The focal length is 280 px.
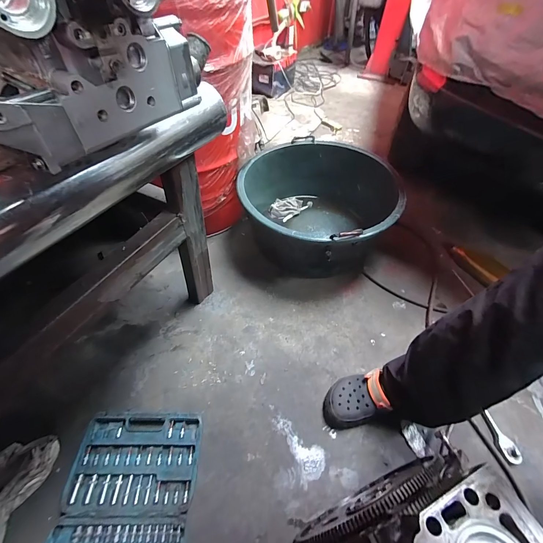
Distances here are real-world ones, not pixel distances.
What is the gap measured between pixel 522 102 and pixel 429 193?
610mm

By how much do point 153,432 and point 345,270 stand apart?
2.671ft

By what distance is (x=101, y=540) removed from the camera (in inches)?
22.06

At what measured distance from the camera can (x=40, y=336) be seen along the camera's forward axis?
1.564ft

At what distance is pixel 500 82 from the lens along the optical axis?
0.747 m

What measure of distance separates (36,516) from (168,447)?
10.99 inches

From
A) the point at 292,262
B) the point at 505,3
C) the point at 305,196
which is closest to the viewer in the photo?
the point at 505,3

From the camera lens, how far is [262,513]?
2.042 feet

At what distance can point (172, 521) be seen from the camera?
58.3 centimetres

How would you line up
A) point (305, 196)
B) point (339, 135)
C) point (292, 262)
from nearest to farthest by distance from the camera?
point (292, 262) → point (305, 196) → point (339, 135)

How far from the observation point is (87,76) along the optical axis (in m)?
0.294

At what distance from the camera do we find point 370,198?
1271mm

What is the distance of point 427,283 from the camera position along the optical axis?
1.106 meters

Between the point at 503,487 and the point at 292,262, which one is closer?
the point at 503,487

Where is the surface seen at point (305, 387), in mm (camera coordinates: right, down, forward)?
(97, 332, 816)

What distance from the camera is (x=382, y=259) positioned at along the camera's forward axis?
116.9 cm

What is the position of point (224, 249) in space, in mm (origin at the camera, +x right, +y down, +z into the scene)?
(-195, -92, 1179)

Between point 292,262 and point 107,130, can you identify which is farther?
point 292,262

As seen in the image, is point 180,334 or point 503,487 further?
point 180,334

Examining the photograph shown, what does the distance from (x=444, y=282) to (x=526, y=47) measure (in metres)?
0.725

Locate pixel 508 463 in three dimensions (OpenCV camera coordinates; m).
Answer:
(0.590, 0.478, 0.708)

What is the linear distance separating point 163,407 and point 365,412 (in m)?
0.520

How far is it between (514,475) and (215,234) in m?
1.174
